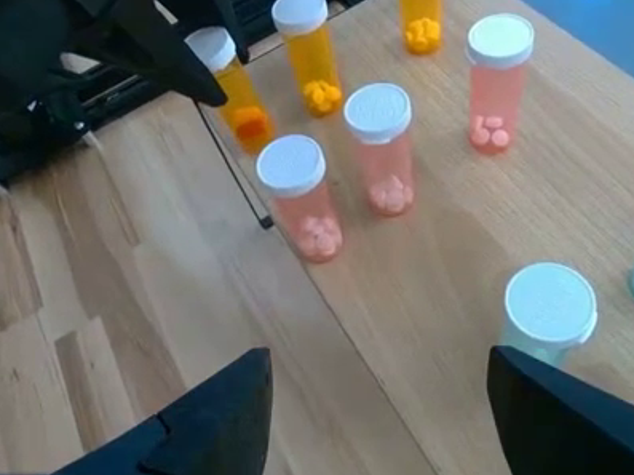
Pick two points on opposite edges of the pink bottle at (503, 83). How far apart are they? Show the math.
Real size ≈ 2.2 cm
Edge pixels: (471, 83), (523, 83)
Apparent size = 523 − 471 = 52 px
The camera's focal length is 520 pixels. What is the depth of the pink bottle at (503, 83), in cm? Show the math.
Depth = focal length × real size ÷ apparent size = 520 × 2.2 ÷ 52 = 22.0 cm
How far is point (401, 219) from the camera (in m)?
0.251
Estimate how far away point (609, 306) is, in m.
0.212
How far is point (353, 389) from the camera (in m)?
0.366
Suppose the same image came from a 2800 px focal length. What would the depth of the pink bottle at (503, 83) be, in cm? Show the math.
Depth = focal length × real size ÷ apparent size = 2800 × 2.2 ÷ 52 = 118.5 cm
